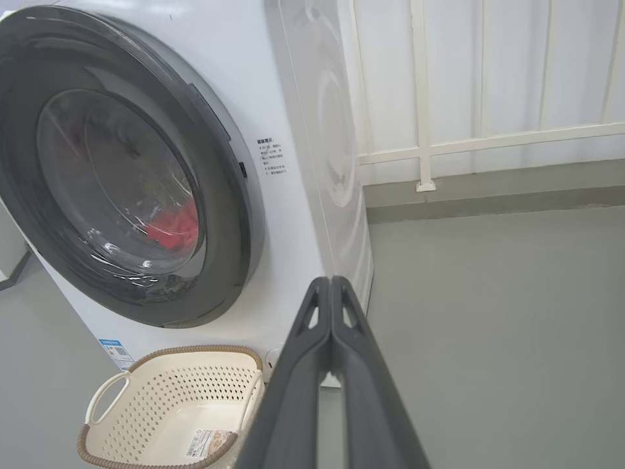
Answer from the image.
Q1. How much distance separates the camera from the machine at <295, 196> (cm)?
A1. roughly 41.9 centimeters

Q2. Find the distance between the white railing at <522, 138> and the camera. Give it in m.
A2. roughly 1.045 meters

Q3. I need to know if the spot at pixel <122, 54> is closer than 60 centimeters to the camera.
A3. yes

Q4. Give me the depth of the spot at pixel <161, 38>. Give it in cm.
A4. roughly 36.5 centimeters

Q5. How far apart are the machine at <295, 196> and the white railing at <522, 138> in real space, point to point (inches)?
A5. roughly 39.4 inches

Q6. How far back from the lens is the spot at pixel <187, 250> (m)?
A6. roughly 0.567 meters

